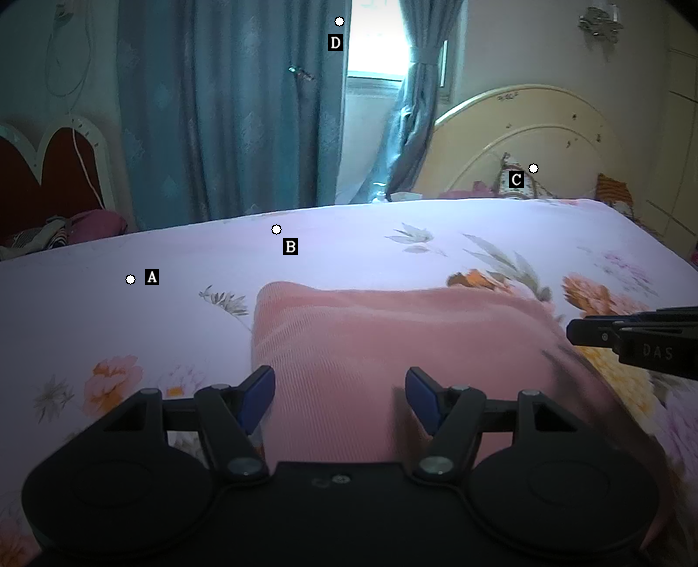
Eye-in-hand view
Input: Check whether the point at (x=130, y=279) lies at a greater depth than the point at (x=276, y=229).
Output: no
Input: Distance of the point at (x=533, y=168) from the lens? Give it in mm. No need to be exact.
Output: 1322
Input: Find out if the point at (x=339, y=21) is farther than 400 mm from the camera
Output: yes
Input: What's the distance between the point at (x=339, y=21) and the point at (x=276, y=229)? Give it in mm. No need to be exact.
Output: 933
